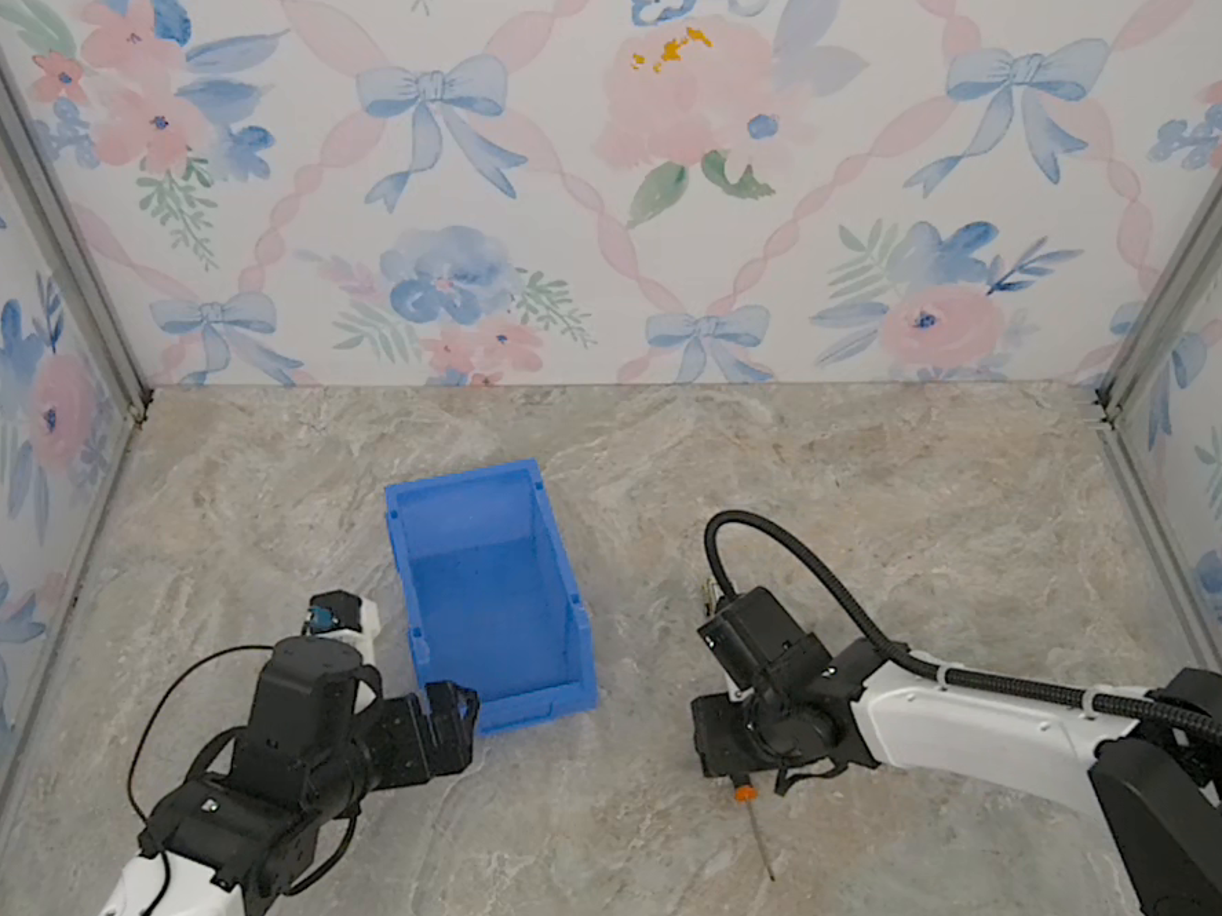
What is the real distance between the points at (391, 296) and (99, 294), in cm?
31.8
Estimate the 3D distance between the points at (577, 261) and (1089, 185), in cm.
52.6
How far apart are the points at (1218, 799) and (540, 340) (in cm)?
84.3
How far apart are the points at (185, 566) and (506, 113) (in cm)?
56.3
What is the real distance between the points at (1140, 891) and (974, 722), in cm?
11.4
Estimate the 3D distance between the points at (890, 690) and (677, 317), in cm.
63.6
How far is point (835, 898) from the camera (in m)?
0.86
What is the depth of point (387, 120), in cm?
99.9
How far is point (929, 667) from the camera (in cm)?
62.8
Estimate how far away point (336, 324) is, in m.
1.19
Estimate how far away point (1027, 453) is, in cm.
117.1
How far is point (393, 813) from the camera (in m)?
0.91
